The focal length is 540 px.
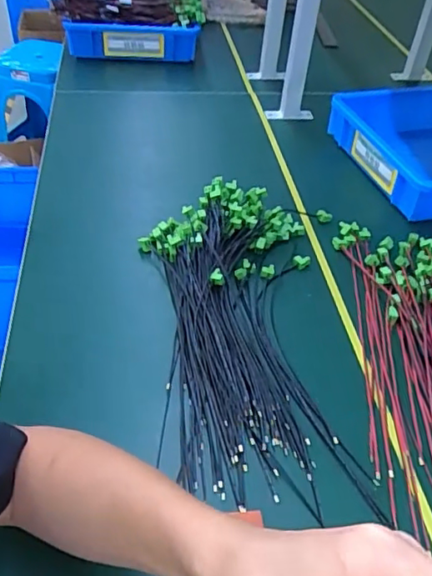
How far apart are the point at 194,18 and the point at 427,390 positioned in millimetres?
902

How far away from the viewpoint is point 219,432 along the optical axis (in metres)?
0.526

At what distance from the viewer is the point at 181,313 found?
0.626m

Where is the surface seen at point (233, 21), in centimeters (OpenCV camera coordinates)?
(4.1, -66.3, 137.1)

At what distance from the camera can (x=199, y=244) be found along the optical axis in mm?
697

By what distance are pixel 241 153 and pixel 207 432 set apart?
552 mm

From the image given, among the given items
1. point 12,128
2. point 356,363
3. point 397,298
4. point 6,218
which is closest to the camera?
point 356,363

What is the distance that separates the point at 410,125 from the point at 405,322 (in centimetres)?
52.1

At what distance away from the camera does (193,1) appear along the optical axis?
1142 millimetres

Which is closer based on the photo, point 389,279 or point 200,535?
point 200,535

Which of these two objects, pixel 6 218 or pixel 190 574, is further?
pixel 6 218

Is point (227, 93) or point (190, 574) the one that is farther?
point (227, 93)

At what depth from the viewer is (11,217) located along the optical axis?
4.248 ft

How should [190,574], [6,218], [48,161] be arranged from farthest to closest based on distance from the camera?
1. [6,218]
2. [48,161]
3. [190,574]

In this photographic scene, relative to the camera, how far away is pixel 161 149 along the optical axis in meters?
0.910

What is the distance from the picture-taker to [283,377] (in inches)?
23.04

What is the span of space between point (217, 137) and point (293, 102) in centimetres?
20.2

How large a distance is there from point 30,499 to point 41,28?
1.868m

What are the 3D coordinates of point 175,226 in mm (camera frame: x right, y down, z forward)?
(-54, -81, 717)

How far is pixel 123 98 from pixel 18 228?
1.577 ft

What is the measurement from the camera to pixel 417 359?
61.4 centimetres

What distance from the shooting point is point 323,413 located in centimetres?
55.5

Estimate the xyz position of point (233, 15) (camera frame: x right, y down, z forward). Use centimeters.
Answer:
(4.1, -66.6, 134.8)
